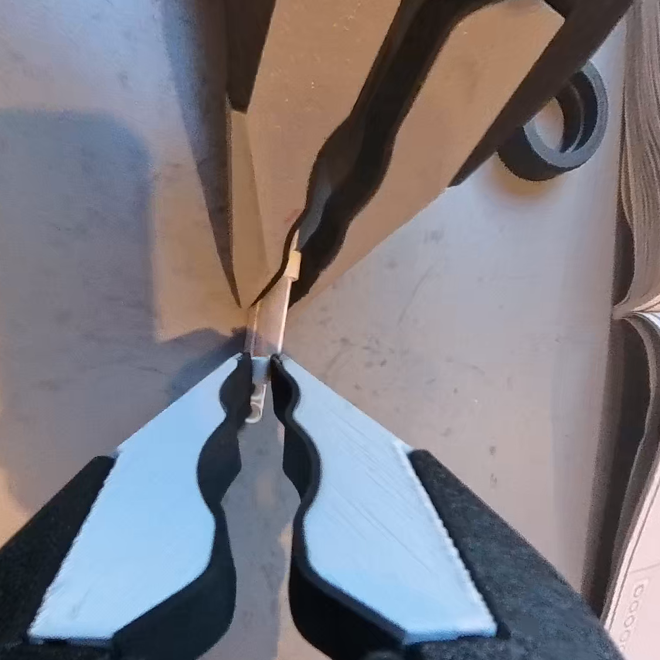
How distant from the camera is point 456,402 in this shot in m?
0.202

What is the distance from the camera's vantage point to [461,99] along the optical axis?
0.130 meters

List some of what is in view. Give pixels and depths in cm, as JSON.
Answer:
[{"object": "tyre", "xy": [559, 129], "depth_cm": 22.7}]

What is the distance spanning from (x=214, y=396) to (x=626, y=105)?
8.84 inches

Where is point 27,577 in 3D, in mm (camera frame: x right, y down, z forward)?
(-45, 37, 59)

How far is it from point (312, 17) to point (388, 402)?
0.410ft

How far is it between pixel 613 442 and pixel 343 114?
7.94 inches

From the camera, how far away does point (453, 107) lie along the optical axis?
0.131 m

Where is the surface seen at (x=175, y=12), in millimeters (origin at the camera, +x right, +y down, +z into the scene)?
(-51, -97, 164)

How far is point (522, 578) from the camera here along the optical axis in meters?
0.071

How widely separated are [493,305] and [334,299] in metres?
0.071

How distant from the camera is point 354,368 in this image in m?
0.184

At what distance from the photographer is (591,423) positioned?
0.231 metres

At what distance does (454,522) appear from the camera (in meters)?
0.080

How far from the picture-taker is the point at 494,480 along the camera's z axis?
0.684 ft
